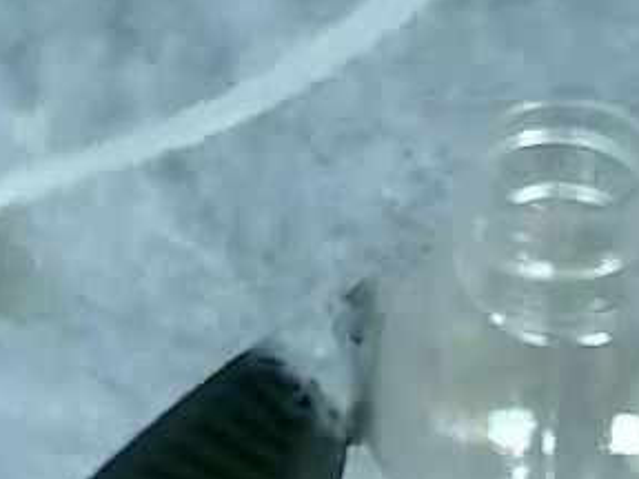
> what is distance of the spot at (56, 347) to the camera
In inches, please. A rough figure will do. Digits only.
6
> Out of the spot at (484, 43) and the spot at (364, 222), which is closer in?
spot at (484, 43)
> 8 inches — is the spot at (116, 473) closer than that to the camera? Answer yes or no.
yes
